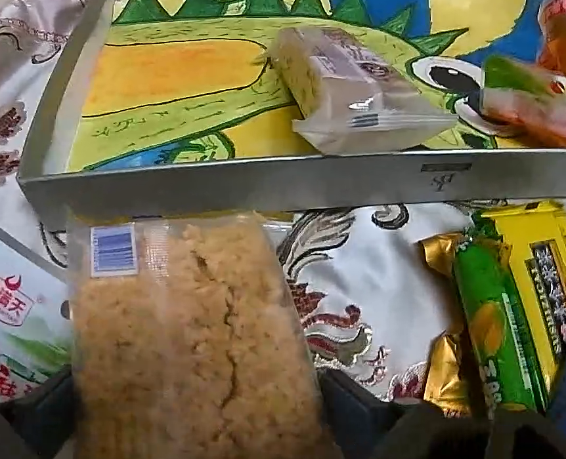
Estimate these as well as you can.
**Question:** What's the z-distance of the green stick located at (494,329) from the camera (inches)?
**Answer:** 6

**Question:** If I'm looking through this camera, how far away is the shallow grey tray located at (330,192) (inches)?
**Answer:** 8

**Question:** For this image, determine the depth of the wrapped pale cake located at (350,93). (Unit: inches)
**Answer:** 7

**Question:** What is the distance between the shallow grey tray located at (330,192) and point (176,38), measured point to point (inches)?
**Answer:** 7

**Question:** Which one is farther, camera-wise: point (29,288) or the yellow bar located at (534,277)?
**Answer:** yellow bar located at (534,277)

